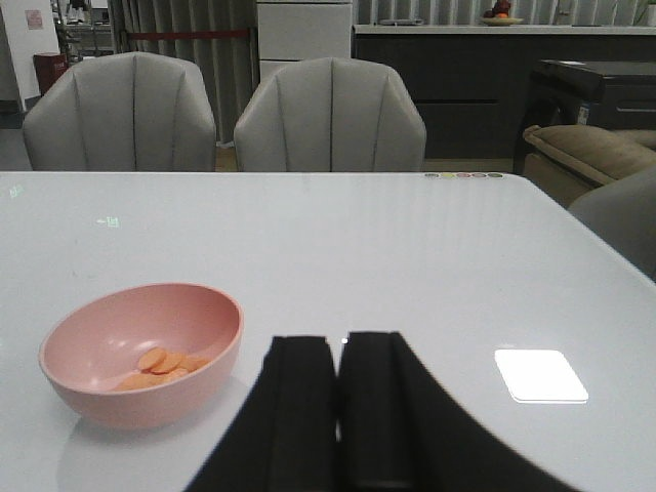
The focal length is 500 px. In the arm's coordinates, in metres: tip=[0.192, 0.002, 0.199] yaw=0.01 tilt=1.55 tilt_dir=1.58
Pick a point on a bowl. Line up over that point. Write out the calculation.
Bowl: at (92, 351)
Spot straight below the gripper: (337, 373)
Gap right in the picture ≈ -0.188 m
Gap up in the picture ≈ 0.225 m
Picture right, in the arm's axes = (cos(yaw), sin(yaw)) = (cos(0.01), sin(0.01)) = (1.000, 0.010)
Picture up, in the arm's axes = (-sin(yaw), cos(yaw)) = (-0.010, 1.000)
Move = gap right * picture right + gap up * picture up = -0.188 * (1.000, 0.010) + 0.225 * (-0.010, 1.000) = (-0.190, 0.223) m
Target = tip + move = (0.192, 0.002) + (-0.190, 0.223) = (0.002, 0.225) m
Length of the move = sqrt((-0.190)^2 + 0.223^2) = 0.293 m
Already lined up (within 0.02 m)? 0.293 >= 0.02, so no
